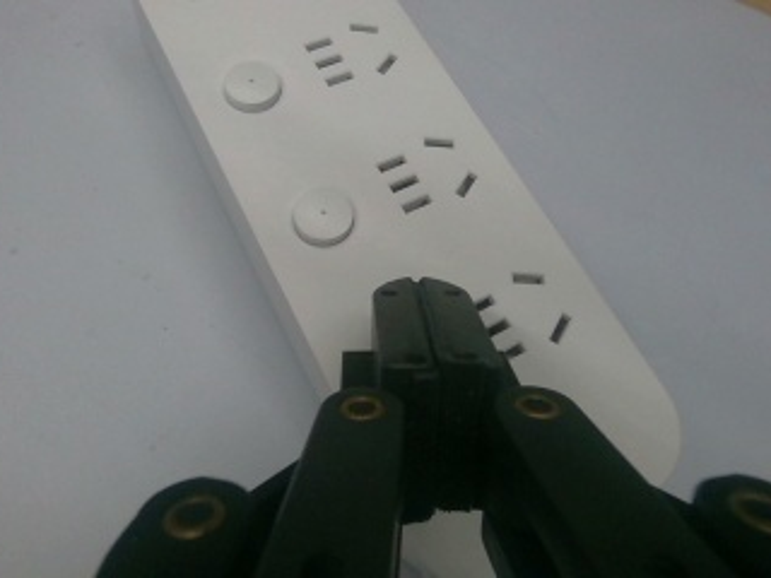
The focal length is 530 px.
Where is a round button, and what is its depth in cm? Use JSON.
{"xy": [251, 80], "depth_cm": 13.4}
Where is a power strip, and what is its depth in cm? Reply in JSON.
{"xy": [367, 179], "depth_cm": 12.8}
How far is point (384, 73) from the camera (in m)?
0.14
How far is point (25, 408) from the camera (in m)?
0.13
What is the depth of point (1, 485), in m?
0.13
